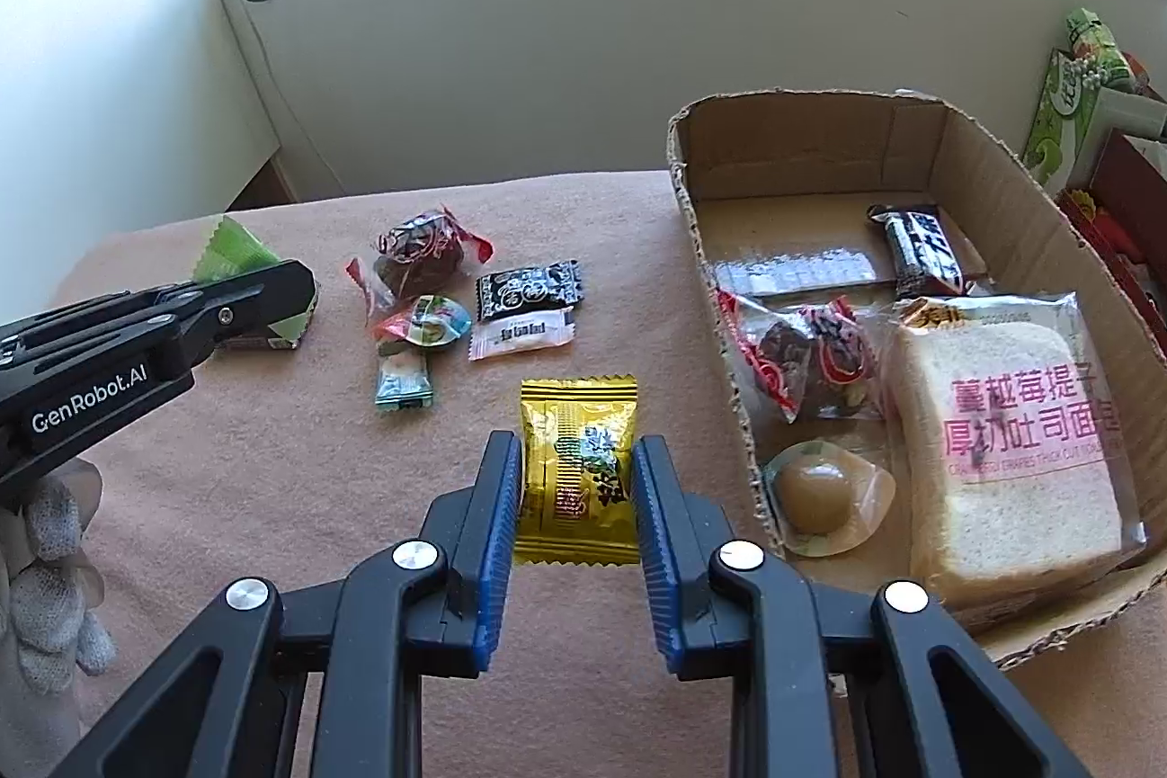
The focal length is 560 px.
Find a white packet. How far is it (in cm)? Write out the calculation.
Pixel: (520, 332)
Opposite edges: (472, 342), (574, 324)
Size in pixels = sqrt((574 - 472)**2 + (342 - 324)**2) = 104 px
Physical size ~ 4.8 cm
Depth = focal length * physical size / size in pixels = 560 * 4.8 / 104 = 25.8 cm
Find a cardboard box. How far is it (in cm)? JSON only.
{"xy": [1007, 164], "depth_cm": 20.3}
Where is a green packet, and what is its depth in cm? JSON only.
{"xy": [235, 249], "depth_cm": 16.4}
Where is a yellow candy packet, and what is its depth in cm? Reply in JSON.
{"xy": [578, 471], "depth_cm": 11.5}
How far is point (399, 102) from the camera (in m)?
0.714
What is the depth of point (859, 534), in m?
0.153
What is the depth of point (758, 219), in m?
0.280
